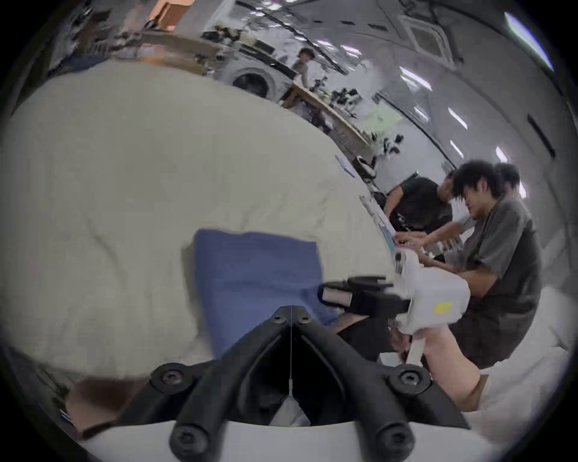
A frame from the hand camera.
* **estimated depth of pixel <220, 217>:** 10.0 inches
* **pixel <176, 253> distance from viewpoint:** 7.2 inches
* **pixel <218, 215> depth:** 10.0 inches
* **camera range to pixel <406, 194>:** 44.6 inches
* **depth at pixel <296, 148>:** 24.6 inches
